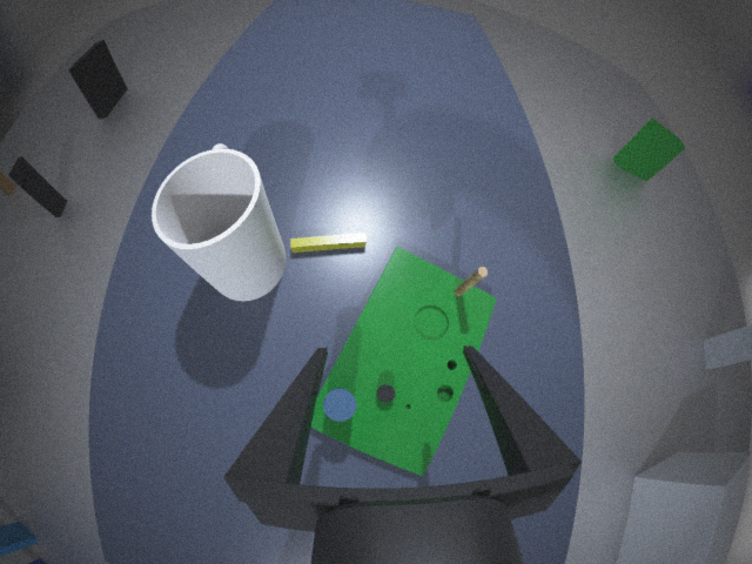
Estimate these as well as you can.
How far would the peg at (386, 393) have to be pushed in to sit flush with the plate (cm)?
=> 0.9
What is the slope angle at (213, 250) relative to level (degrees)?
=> 89
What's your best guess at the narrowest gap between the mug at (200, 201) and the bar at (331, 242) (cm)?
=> 0.6
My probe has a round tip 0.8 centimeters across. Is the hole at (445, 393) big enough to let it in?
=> Yes.
